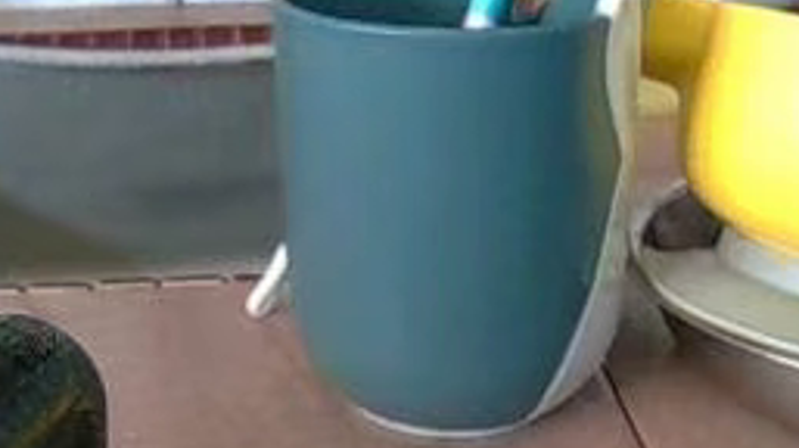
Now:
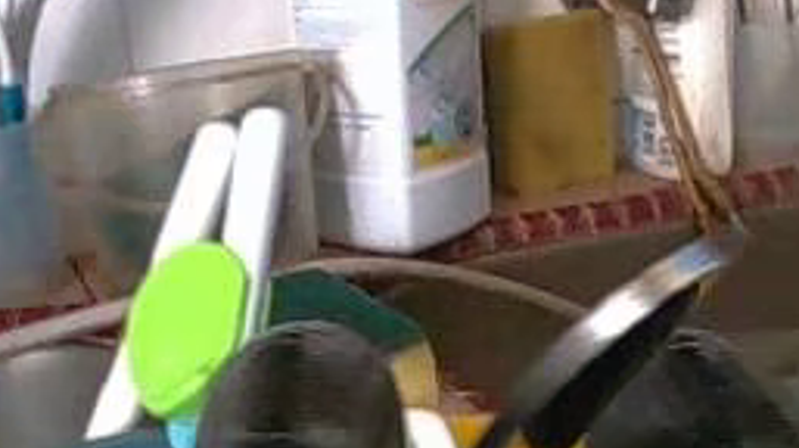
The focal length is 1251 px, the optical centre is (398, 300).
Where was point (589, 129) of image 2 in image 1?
out of view
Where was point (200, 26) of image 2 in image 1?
out of view
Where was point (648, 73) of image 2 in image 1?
out of view
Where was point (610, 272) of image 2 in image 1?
out of view
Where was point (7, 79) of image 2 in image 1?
out of view
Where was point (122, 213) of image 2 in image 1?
out of view
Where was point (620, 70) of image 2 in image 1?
out of view
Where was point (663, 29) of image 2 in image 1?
out of view
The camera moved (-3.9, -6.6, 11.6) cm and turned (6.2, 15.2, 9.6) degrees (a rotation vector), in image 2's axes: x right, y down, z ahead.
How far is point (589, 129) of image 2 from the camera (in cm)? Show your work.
In image 1: out of view, so can't triangulate
Estimated depth ≈ 69.4 cm
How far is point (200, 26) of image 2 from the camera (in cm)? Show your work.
In image 1: out of view, so can't triangulate
Estimated depth ≈ 63.2 cm
